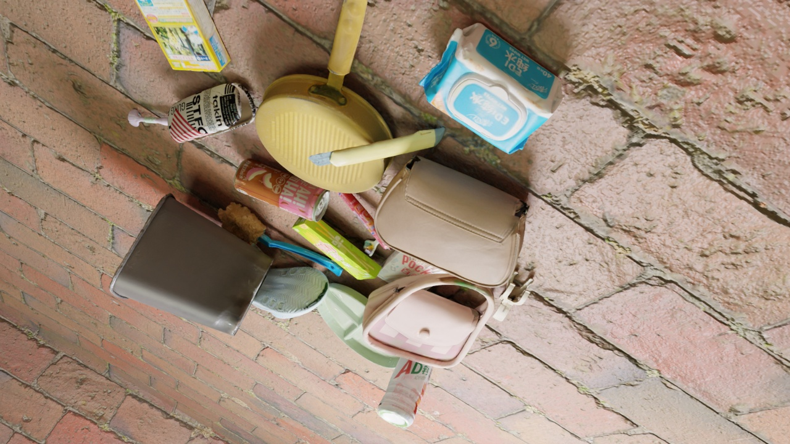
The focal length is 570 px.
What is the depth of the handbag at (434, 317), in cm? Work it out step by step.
Edge pixels: (363, 313), (493, 312)
Actual size parallel to the image plane ≈ 21.9 cm
Size in the image = √((493 − 363)² + (313 − 312)²) = 130 px
Depth = focal length × actual size ÷ size in the image = 570 × 21.9 ÷ 130 = 96.0 cm
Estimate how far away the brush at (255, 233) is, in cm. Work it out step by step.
Edge pixels: (226, 206), (339, 276)
Actual size parallel to the image plane ≈ 24.9 cm
Size in the image = √((339 − 226)² + (276 − 206)²) = 133 px
Depth = focal length × actual size ÷ size in the image = 570 × 24.9 ÷ 133 = 106.7 cm
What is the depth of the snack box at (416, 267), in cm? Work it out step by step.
Edge pixels: (379, 278), (440, 269)
Actual size parallel to the image plane ≈ 10.3 cm
Size in the image = √((440 − 379)² + (278 − 269)²) = 62 px
Depth = focal length × actual size ÷ size in the image = 570 × 10.3 ÷ 62 = 94.7 cm
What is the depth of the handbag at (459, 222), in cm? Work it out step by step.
Edge pixels: (384, 191), (520, 251)
Actual size parallel to the image plane ≈ 20.2 cm
Size in the image = √((520 − 384)² + (251 − 191)²) = 149 px
Depth = focal length × actual size ÷ size in the image = 570 × 20.2 ÷ 149 = 77.3 cm
